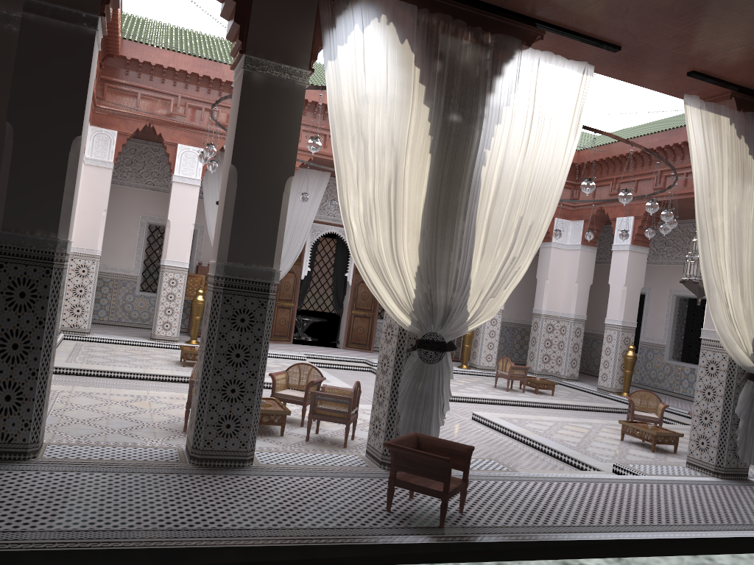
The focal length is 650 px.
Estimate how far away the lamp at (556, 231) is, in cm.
592.8
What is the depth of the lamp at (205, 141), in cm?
431.4
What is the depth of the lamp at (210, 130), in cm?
402.6
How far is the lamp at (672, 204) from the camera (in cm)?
443.7
